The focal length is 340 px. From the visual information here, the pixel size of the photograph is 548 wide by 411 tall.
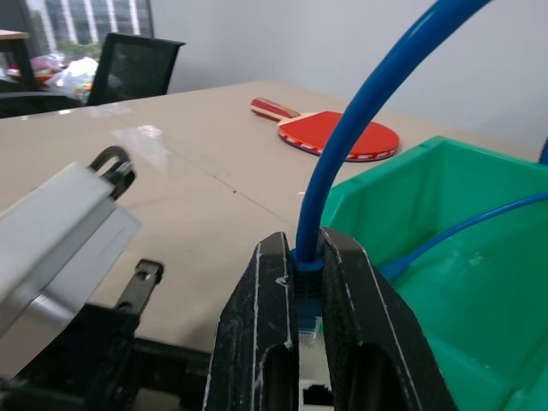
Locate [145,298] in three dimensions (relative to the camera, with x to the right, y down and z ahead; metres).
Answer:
(-0.052, 0.039, 0.143)

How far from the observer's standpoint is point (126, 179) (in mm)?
149

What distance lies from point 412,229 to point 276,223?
4.17 inches

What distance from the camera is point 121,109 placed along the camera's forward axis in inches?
22.05

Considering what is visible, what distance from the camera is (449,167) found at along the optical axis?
25.3cm

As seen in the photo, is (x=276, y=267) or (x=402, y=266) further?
(x=402, y=266)

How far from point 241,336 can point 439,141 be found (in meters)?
0.246

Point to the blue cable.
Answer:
(360, 128)

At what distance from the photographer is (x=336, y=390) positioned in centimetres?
6.6

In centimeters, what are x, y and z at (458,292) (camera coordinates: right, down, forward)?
(12.3, 5.6, 21.9)

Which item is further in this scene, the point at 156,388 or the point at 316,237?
the point at 156,388

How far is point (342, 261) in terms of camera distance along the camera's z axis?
0.242 feet

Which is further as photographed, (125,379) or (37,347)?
(125,379)

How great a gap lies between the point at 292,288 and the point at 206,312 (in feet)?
0.474

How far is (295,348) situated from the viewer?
2.29 inches

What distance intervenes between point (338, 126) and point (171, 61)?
0.917 m

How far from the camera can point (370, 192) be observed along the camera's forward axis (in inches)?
7.83

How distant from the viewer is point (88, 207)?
0.349 feet
